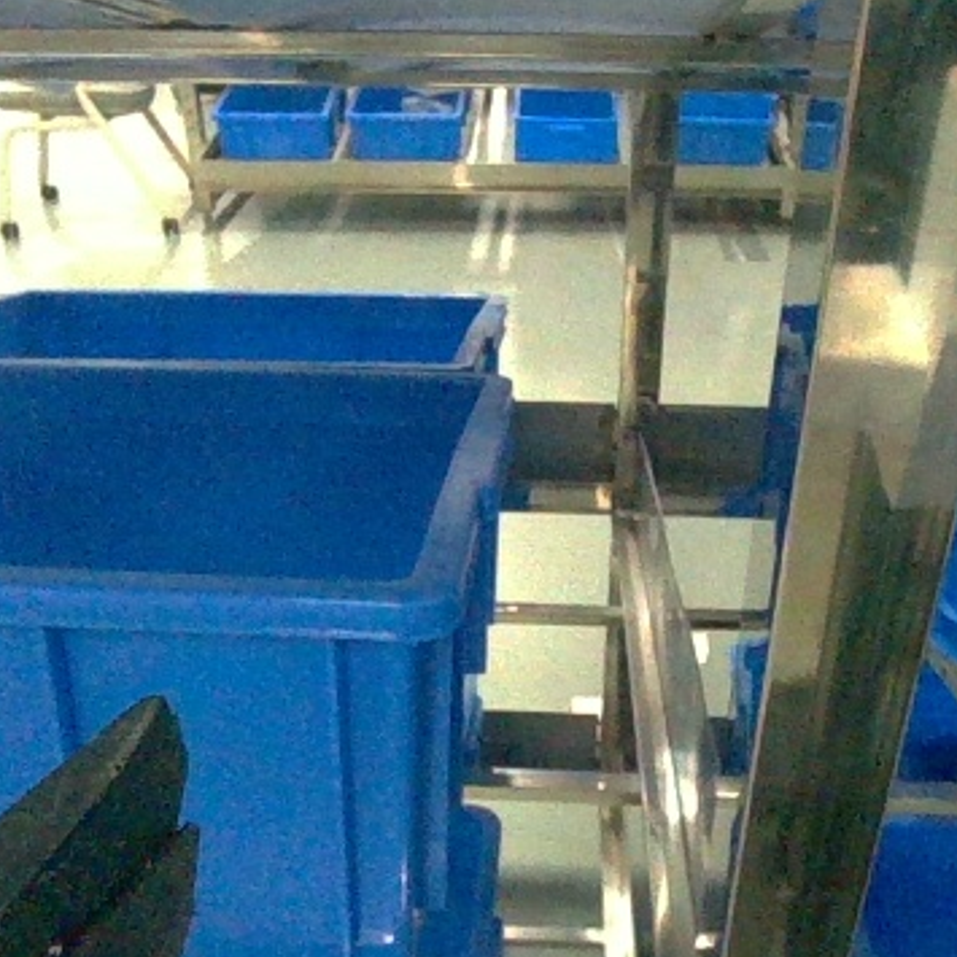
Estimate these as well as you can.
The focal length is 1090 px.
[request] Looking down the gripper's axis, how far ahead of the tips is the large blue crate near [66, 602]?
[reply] roughly 20.9 cm
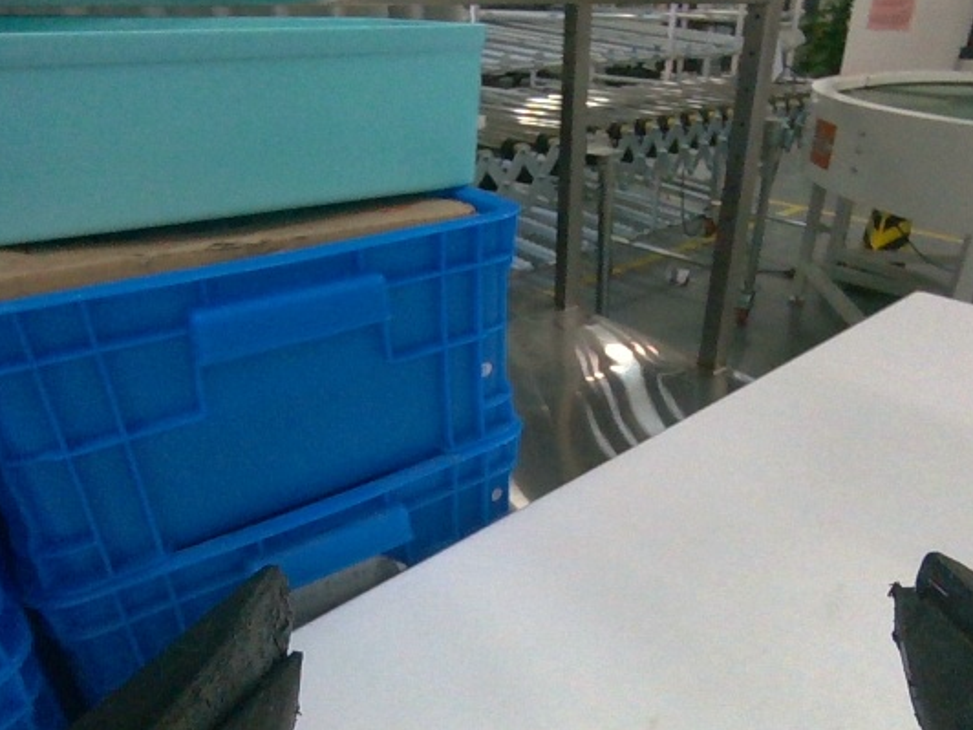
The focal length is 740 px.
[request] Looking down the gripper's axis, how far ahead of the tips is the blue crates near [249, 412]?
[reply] roughly 27.9 cm
